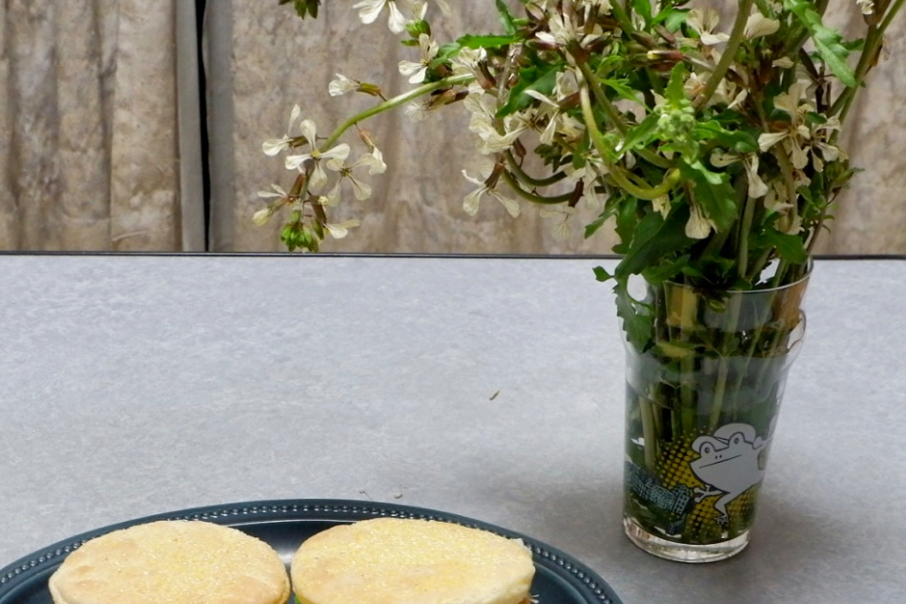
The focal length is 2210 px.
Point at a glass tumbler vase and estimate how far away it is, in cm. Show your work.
Location: (701, 410)
Edge pixels: (676, 557), (724, 293)
Size in the image = √((724 − 676)² + (557 − 293)²) = 268 px
Real size ≈ 11.4 cm
Distance from the camera = focal length × real size ÷ size in the image = 2210 × 11.4 ÷ 268 = 94.0 cm
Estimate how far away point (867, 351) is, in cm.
121.1
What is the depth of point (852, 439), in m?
1.106
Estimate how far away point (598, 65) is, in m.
0.844
